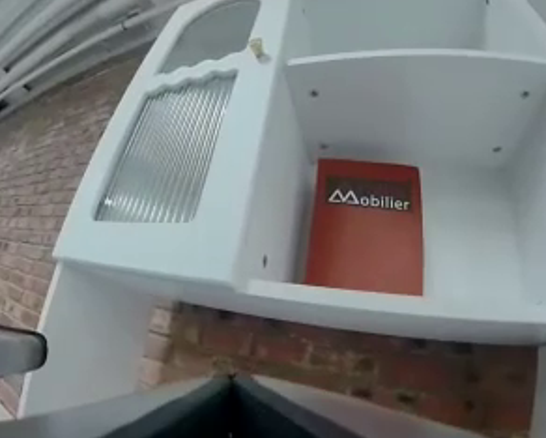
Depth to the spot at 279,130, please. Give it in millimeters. Approximately 374mm.
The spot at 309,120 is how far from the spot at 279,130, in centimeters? 13.3cm
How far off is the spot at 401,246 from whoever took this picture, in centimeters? 41.0cm or so.
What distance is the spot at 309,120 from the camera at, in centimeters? Close to 48.4cm.
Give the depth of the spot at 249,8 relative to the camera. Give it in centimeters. The camera is 48.7cm from the spot at 249,8.
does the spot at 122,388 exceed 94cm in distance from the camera no
